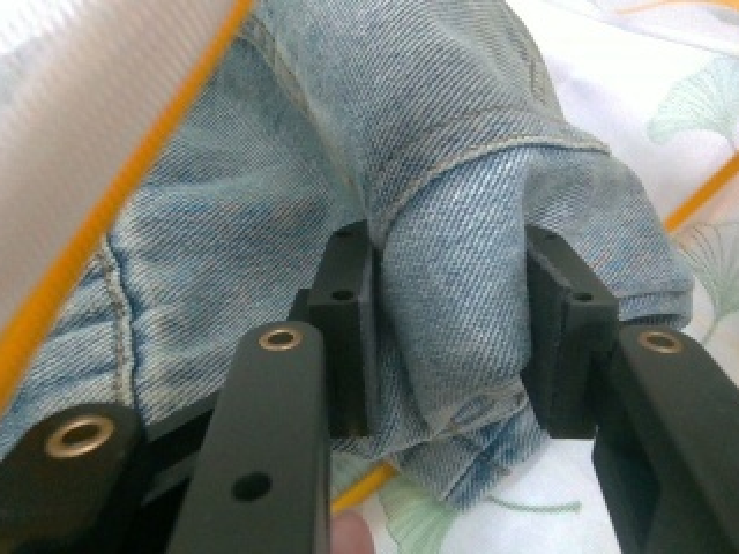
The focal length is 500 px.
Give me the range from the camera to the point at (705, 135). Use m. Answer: It's roughly 0.228 m from the lens.
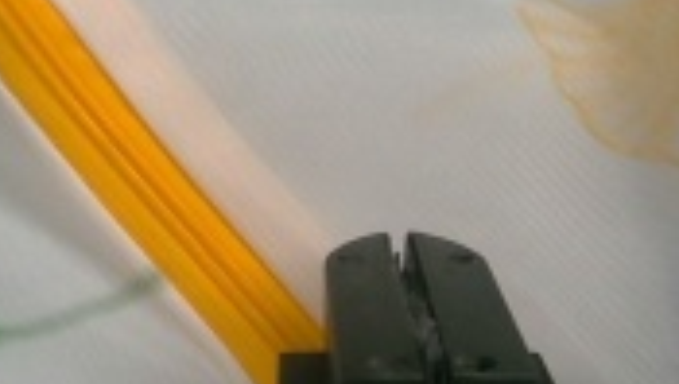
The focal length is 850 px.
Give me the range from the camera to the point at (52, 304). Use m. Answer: It's roughly 0.102 m from the lens.
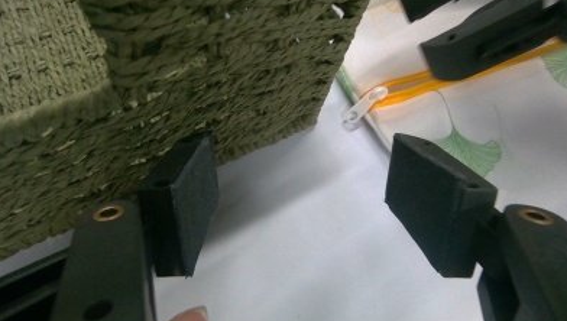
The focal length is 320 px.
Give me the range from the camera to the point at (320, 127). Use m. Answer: It's roughly 0.176 m from the lens.
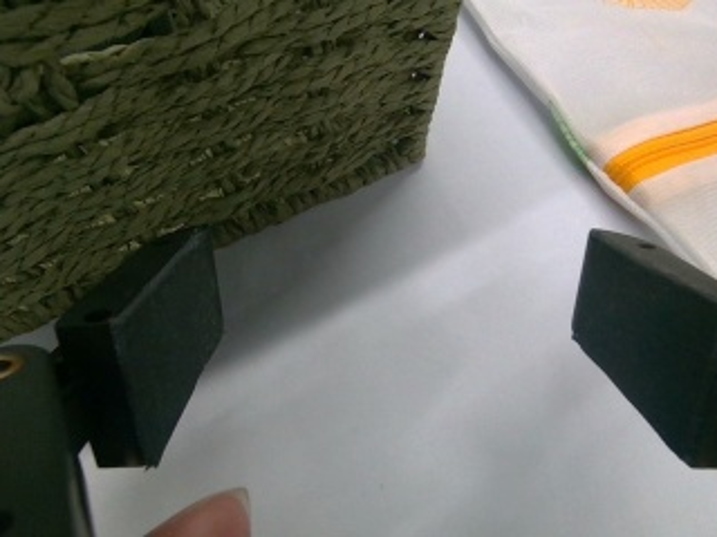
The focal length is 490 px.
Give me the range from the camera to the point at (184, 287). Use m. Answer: It's roughly 0.087 m from the lens.
